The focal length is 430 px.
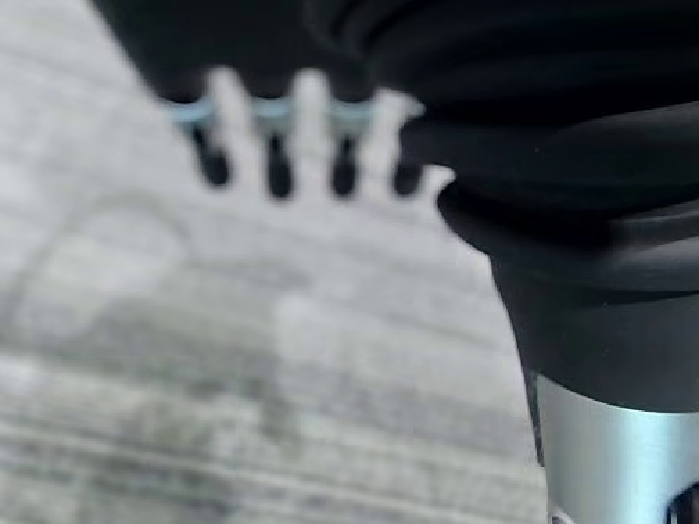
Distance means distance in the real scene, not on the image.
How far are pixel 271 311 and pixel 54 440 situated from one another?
0.451ft

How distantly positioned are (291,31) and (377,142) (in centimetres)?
26.2

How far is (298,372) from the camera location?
28.3 cm

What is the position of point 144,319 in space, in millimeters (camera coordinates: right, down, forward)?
(-125, 35, 261)

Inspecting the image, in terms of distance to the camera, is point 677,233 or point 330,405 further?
point 330,405

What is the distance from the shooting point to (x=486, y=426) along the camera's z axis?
31.4 centimetres

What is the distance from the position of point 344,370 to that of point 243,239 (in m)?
0.11

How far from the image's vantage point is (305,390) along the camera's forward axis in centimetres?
28.1

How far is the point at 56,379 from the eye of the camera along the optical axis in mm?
237

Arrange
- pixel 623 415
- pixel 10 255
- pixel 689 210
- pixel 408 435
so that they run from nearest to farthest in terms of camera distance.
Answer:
pixel 689 210 < pixel 623 415 < pixel 10 255 < pixel 408 435

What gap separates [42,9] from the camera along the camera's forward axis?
0.959ft

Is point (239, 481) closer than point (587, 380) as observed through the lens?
No

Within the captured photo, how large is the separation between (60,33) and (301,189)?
19.2 cm

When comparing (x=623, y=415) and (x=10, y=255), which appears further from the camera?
(x=10, y=255)

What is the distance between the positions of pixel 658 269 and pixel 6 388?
289mm

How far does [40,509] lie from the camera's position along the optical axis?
21.5 cm

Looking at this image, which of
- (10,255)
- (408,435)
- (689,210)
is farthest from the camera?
(408,435)

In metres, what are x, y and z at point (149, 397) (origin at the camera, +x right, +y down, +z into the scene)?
(-0.117, 0.079, 0.249)

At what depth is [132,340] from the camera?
0.26 metres

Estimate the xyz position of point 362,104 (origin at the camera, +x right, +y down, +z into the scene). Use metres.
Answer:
(0.004, -0.047, 0.130)

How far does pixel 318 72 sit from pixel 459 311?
0.26 m

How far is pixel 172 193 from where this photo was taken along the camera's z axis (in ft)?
0.94

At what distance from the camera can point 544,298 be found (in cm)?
8.3
